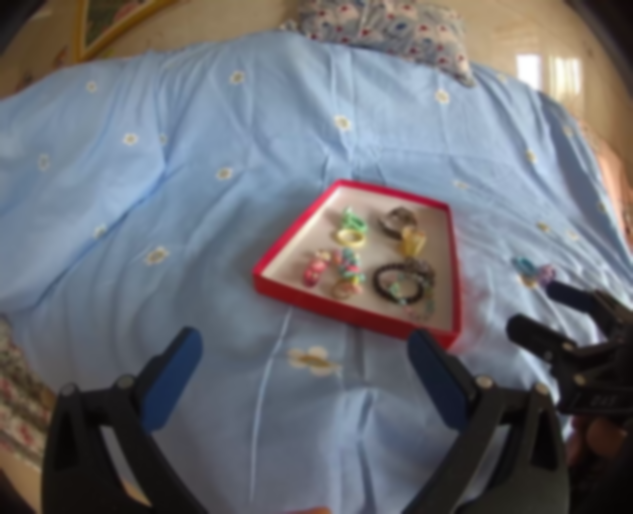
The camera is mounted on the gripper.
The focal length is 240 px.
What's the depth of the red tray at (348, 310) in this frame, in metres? 0.212
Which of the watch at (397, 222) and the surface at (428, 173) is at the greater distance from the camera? surface at (428, 173)
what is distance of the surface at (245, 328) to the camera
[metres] 0.216
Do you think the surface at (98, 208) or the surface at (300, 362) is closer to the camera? surface at (300, 362)
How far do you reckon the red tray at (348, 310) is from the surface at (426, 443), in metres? 0.134
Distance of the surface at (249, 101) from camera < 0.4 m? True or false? false
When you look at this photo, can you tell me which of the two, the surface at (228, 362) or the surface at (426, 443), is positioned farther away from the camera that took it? surface at (228, 362)
